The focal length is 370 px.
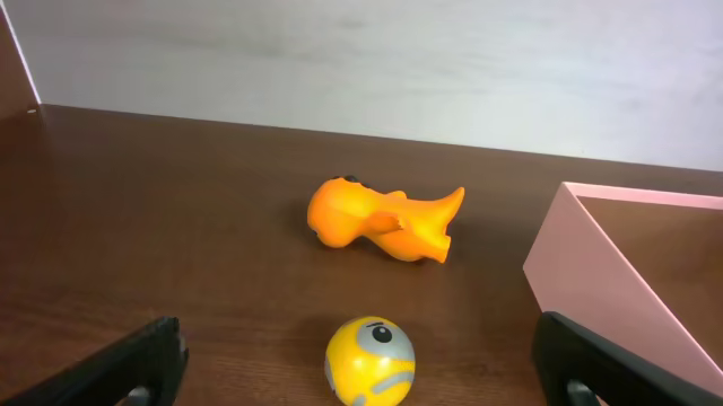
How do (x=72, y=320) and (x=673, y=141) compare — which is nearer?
(x=72, y=320)

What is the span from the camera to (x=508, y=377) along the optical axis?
0.874 feet

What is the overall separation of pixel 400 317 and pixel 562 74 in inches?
18.60

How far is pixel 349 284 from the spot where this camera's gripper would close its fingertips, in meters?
0.238

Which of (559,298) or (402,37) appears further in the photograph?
(402,37)

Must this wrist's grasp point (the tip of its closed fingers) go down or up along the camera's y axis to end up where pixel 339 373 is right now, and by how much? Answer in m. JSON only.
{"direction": "down", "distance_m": 0.068}

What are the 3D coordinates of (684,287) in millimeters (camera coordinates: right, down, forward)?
(319, 83, 361)

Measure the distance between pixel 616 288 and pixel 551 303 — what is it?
7.9 cm

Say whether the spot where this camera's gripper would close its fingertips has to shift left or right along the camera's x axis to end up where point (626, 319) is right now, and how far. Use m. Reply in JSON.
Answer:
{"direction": "right", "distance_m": 0.166}

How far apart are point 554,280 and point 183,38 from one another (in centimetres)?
58.9

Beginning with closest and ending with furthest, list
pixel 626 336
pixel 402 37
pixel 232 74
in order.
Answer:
pixel 626 336
pixel 402 37
pixel 232 74

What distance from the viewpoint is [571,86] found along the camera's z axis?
1.855 feet

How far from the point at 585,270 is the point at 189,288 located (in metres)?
0.317

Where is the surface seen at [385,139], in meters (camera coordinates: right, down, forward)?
(0.037, -0.108, 0.612)

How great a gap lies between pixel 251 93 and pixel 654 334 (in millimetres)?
576

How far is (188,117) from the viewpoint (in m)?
0.617

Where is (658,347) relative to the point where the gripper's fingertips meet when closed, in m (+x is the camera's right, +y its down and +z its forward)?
(0.166, 0.047, 0.108)

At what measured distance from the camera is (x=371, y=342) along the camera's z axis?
0.733 ft

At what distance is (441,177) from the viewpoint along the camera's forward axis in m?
0.518

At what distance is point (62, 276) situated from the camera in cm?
30.8

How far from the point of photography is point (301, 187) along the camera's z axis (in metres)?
0.461

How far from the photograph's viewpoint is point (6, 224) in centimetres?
35.6

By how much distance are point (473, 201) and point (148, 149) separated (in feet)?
1.483

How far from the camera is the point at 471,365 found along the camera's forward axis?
0.891 feet

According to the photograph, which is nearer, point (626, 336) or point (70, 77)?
point (626, 336)

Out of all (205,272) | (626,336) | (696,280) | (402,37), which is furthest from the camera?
(402,37)

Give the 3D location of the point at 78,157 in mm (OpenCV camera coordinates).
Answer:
(-375, -61, 477)
